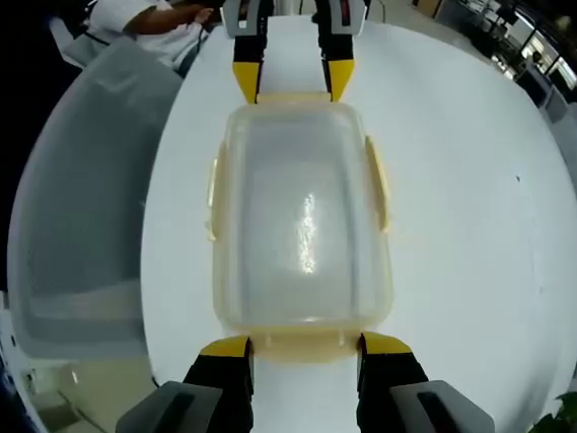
Is the spot at (171, 225) less than 96mm away from where the picture was taken? Return a boolean.
false

Find the depth of the spot at (196, 136). Answer in mm.
253mm

How far is the spot at (486, 247) from me, looking through this camera? Answer in mm.
189mm

